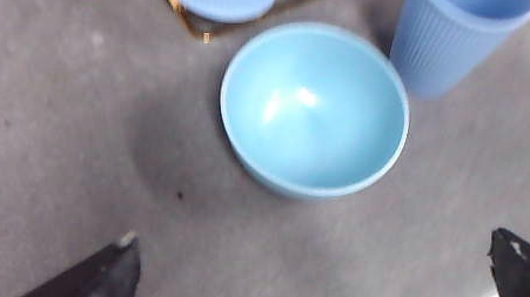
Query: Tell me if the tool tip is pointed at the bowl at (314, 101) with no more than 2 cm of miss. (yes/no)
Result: no
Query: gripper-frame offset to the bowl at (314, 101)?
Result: left 0.3 cm, down 5.1 cm, forward 26.0 cm
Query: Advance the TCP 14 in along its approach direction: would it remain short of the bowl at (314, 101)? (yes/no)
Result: no
